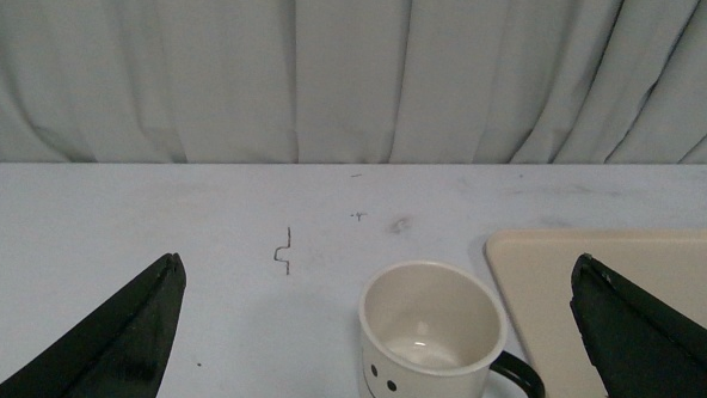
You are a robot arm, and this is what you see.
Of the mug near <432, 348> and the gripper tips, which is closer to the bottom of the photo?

the mug near <432, 348>

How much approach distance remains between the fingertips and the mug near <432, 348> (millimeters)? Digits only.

180

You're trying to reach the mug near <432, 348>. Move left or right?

right

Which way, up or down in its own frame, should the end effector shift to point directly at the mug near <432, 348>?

down

